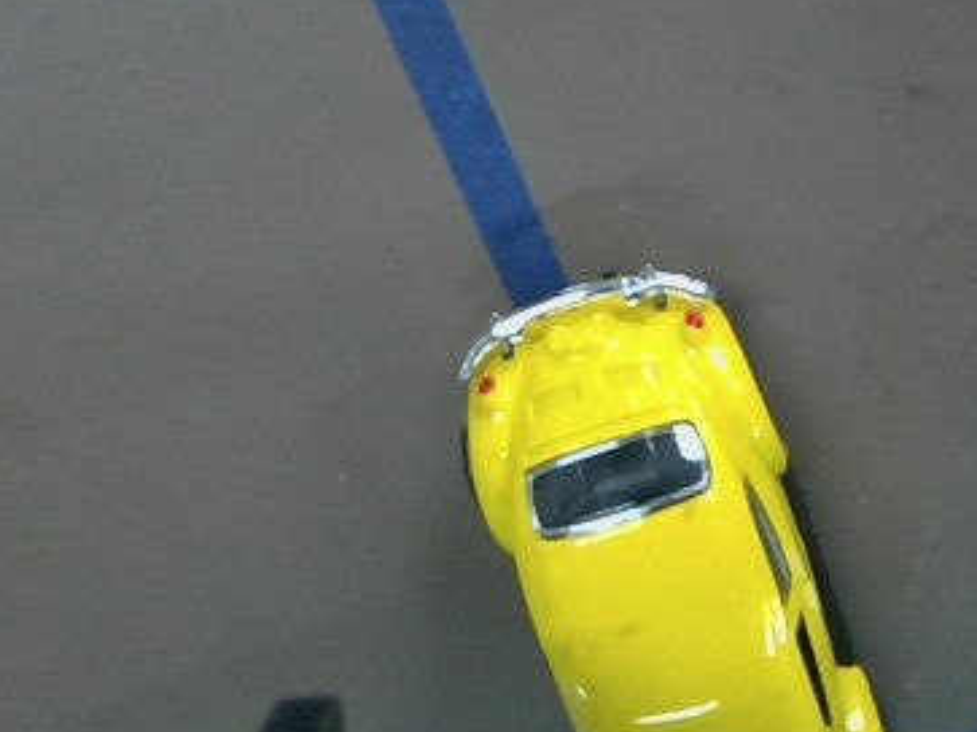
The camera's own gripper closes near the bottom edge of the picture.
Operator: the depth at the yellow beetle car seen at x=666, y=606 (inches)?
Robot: 6.8
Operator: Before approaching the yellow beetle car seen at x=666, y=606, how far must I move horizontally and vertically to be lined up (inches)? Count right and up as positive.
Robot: -0.3, 0.4
